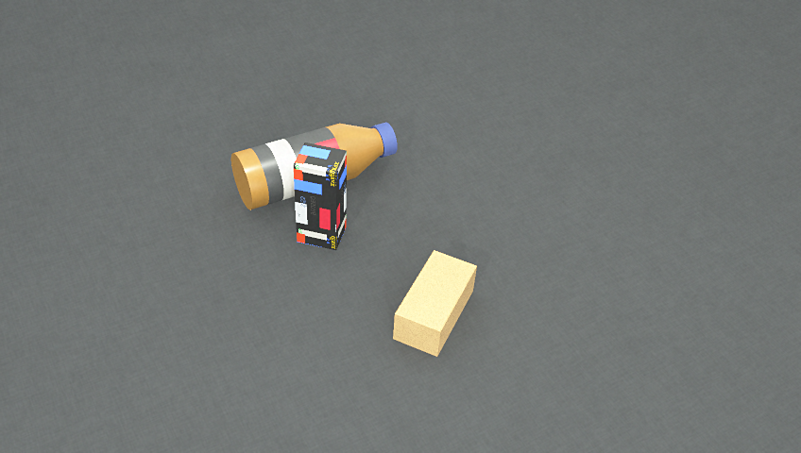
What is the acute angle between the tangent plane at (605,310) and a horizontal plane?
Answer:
0°.
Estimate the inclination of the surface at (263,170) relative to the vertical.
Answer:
52°.
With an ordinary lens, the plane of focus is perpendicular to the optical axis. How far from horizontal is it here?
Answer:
45°.
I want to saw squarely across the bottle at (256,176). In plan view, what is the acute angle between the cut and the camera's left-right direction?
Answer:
60°.
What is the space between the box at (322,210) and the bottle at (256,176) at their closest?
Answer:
0.017 metres.
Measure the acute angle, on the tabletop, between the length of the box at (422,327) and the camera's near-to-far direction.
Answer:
22°.
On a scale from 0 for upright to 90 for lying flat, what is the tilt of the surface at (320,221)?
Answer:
0°.
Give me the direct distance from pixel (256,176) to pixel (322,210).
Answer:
0.070 metres.
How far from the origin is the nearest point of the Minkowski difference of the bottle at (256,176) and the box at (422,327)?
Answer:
0.121 metres.
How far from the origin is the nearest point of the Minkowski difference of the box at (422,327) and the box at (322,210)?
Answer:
0.082 metres.
